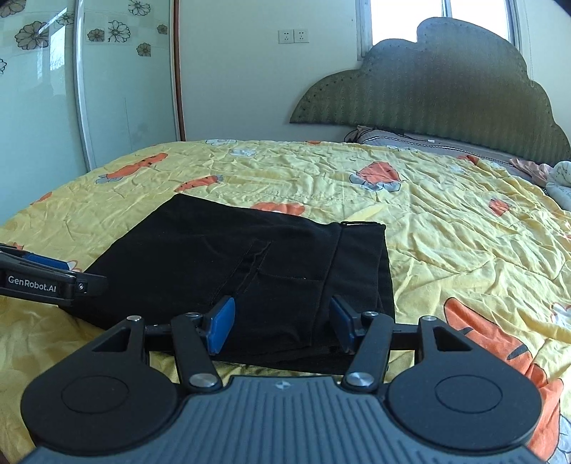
**what depth is the spot at (228, 215) at
Use mm. Tell me briefly.**
The spot at (228, 215) sits about 307 millimeters away.

**Can you estimate how far the spot at (243, 97) is from the spot at (273, 213)? Use mm. Tell me briefly.**
roughly 1460 millimeters

**Is the spot at (243, 97) at a shallower depth than the spot at (371, 265)?**
no

**Report the depth value at the spot at (167, 102). Use mm. Tell me briefly.**
That's 1428 millimeters.

**Can you tell me which is farther away, the spot at (93, 292) or the spot at (365, 49)? Tell me briefly.**
The spot at (365, 49) is further away.

